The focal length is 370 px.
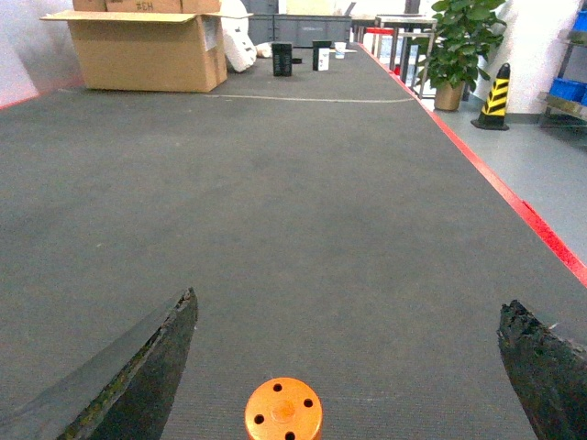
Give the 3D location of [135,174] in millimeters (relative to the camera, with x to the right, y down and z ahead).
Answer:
(-316, -103, 710)

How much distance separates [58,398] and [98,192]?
0.666 m

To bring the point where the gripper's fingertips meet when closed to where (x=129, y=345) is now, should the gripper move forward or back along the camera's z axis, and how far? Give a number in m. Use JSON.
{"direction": "back", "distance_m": 0.026}

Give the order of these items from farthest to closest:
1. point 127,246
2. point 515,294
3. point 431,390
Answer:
point 127,246, point 515,294, point 431,390

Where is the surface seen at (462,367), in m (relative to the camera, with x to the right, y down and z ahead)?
(0.154, 0.131, 0.339)

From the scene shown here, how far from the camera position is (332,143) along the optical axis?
89.3cm

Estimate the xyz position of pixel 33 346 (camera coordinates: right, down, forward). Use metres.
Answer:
(-0.254, 0.115, 0.350)

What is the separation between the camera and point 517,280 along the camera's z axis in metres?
0.454

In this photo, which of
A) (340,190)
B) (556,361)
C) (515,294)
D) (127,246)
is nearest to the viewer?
(556,361)

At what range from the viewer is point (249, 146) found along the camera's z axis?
86.2 cm

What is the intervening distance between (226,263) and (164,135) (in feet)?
1.929

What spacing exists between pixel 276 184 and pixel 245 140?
267 millimetres

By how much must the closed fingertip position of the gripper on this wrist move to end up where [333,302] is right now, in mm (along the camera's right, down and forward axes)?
(31, 62, 308)

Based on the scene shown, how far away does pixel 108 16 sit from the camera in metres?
1.173

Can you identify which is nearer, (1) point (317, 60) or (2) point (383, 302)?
(2) point (383, 302)

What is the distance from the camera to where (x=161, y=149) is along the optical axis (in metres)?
0.832

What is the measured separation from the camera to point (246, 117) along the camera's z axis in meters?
1.066

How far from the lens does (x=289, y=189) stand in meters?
0.665

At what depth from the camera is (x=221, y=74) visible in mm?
1474

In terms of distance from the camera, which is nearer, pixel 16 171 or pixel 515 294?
pixel 515 294

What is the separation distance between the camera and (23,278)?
0.437 meters

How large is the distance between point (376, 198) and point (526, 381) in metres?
0.566

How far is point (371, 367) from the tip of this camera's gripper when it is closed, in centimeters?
26.5

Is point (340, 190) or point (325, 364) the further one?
point (340, 190)

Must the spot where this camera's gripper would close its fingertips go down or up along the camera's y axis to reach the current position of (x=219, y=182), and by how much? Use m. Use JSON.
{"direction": "up", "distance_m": 0.106}

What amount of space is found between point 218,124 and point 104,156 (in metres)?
0.324

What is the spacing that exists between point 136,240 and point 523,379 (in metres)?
0.507
